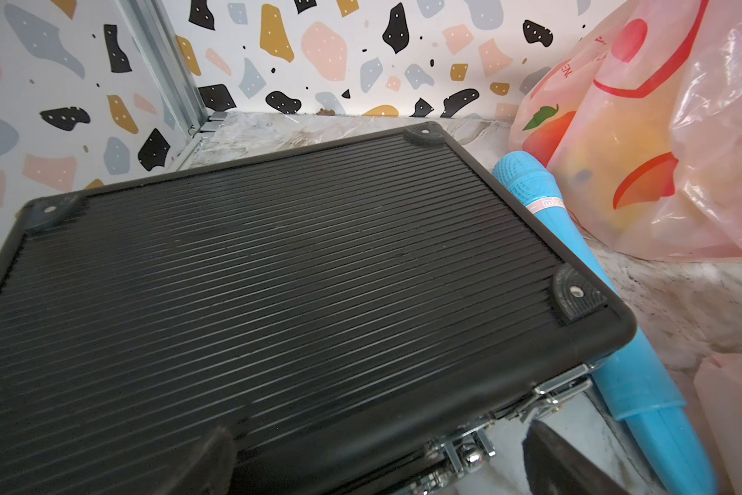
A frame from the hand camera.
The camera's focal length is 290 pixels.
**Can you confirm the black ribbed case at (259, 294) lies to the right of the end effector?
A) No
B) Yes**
A

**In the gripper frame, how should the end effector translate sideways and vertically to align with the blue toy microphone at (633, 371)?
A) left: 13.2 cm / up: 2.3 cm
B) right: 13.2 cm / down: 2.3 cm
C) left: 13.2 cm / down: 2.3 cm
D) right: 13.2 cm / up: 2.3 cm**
B

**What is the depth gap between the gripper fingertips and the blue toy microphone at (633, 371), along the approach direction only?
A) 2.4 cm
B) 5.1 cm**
B

